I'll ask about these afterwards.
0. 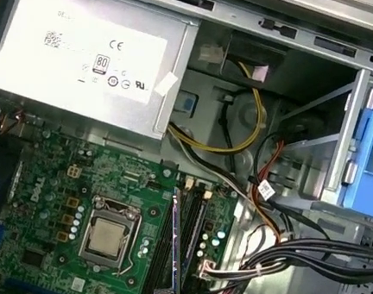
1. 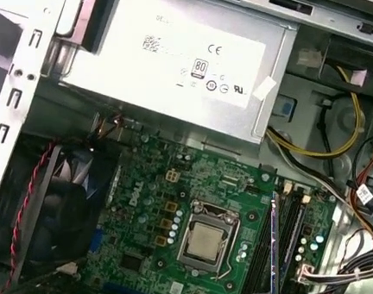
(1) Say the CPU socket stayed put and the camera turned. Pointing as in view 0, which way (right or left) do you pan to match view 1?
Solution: left
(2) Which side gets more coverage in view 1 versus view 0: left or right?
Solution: left
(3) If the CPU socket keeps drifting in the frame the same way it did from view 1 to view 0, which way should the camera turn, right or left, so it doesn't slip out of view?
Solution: left
